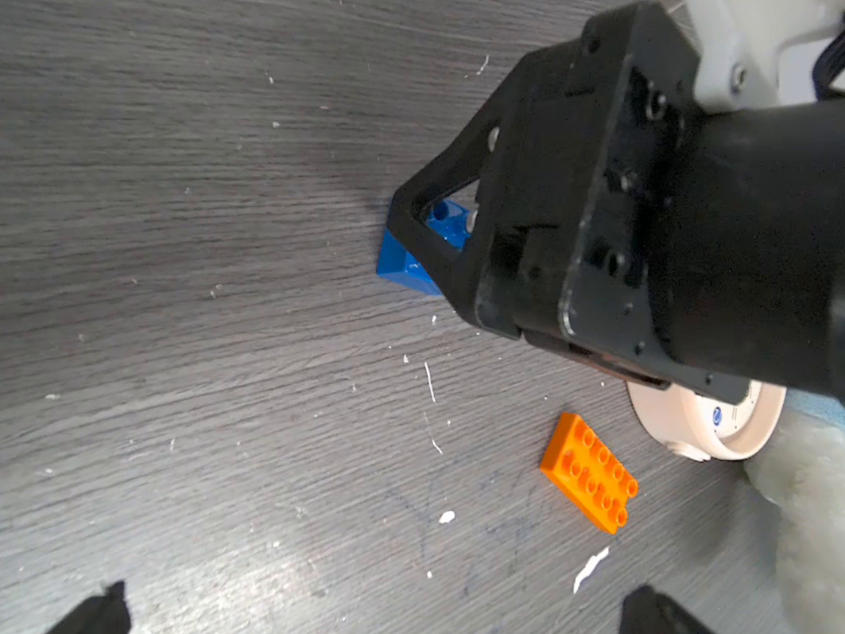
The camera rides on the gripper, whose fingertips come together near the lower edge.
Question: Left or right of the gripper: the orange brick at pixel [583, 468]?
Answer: right

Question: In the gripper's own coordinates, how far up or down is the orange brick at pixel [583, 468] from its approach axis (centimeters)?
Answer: down: 9 cm

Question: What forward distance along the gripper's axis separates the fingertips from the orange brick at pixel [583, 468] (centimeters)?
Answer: approximately 15 cm

